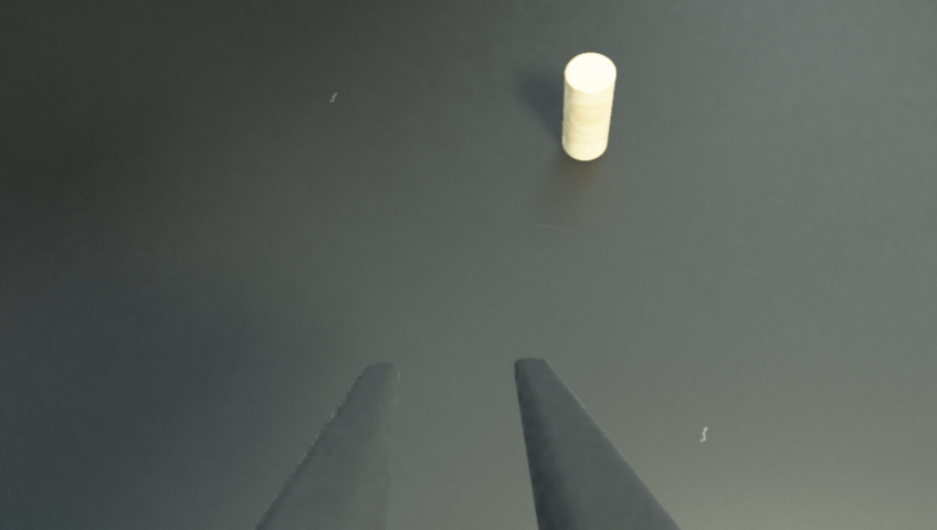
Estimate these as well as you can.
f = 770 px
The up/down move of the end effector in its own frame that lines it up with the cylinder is 0.008m up.
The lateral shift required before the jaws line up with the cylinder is 0.063m right.
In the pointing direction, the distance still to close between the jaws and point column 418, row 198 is 0.252m.
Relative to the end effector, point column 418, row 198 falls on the left.
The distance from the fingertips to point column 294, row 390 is 0.227m.
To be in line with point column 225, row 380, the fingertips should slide 0.105m left.
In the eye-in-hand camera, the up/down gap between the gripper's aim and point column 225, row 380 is 0.111m down.
